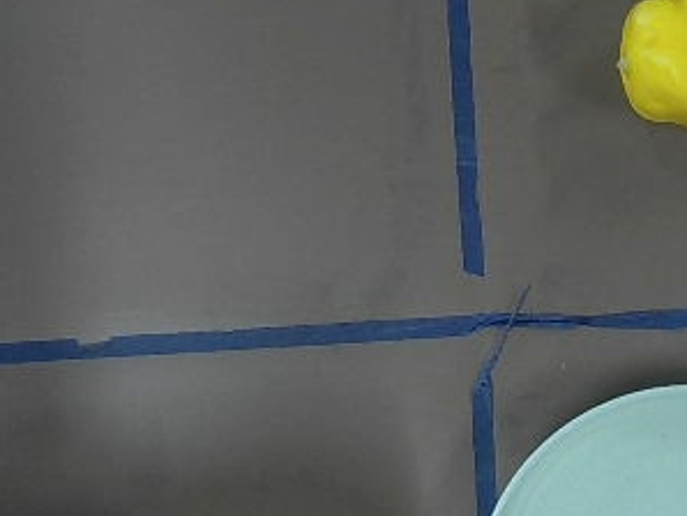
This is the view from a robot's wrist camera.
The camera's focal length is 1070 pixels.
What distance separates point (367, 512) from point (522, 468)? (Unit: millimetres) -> 81 mm
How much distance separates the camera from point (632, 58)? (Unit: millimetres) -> 450 mm
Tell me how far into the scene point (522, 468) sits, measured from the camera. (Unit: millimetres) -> 485 mm
